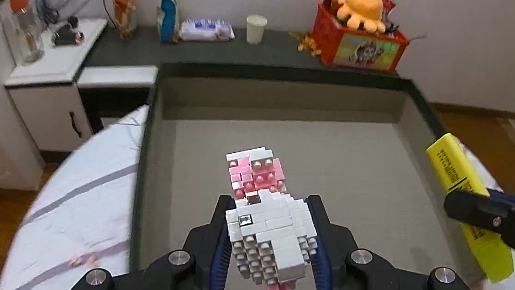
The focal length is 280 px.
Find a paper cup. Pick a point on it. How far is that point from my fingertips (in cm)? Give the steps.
Where the fingertips would meet: pixel (266, 204), depth ≈ 13.1 cm
Paper cup: pixel (257, 28), depth ≈ 95.5 cm
Ahead = object depth − fingertip depth = 95.5 − 13.1 = 82.4 cm
Right of the fingertips ≈ -3.3 cm
Down from the fingertips ≈ -39.9 cm
Distance = √(ahead² + right² + down²) = √(82.4² + (-3.3)² + (-39.9)²) = 91.6 cm
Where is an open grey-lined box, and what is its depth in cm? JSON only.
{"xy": [365, 187], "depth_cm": 25.4}
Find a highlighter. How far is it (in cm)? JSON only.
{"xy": [452, 161], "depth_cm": 14.3}
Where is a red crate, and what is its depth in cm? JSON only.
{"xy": [358, 45], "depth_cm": 93.3}
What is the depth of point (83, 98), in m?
0.76
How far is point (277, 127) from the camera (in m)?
0.28
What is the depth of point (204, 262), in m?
0.08
